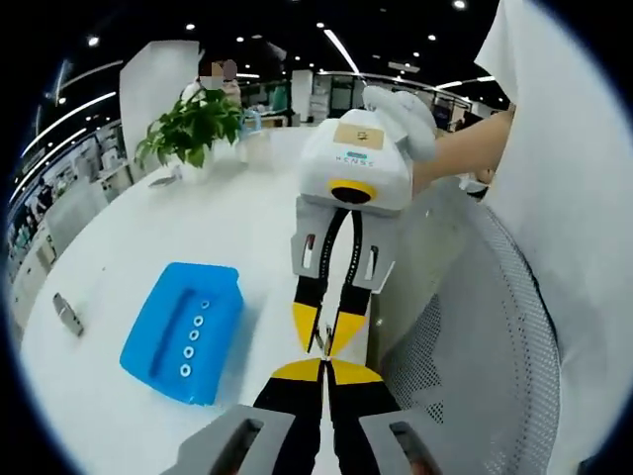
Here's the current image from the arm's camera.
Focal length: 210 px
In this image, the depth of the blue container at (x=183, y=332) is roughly 214 mm.
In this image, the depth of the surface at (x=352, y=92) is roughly 3478 mm.
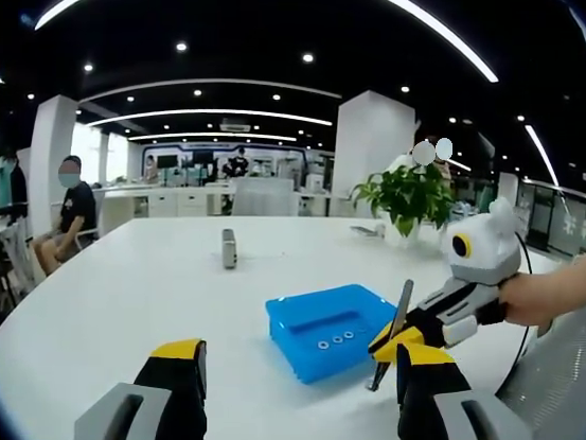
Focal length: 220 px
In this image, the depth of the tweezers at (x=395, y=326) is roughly 169 mm.
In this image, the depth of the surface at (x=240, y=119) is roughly 4873 mm.
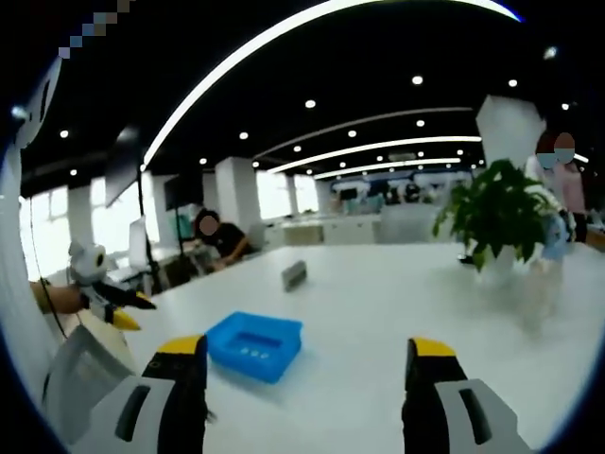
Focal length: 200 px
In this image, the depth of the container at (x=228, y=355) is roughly 284 mm.
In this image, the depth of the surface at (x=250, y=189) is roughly 4156 mm.
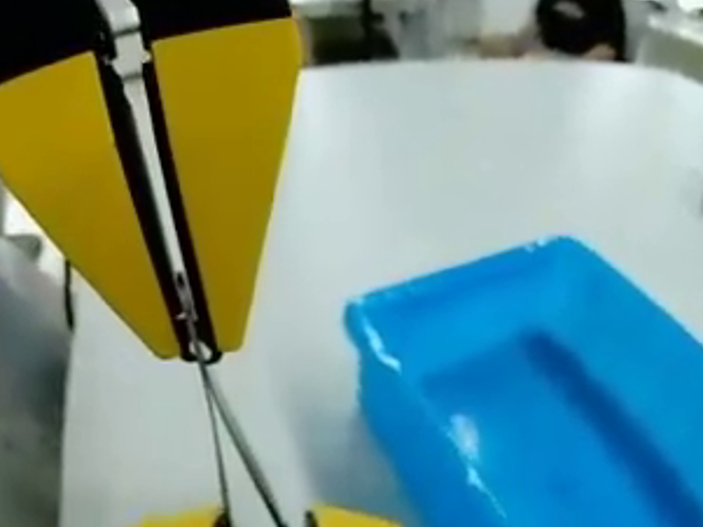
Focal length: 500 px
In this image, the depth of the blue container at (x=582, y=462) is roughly 177 mm.
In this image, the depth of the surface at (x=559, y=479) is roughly 173 mm.
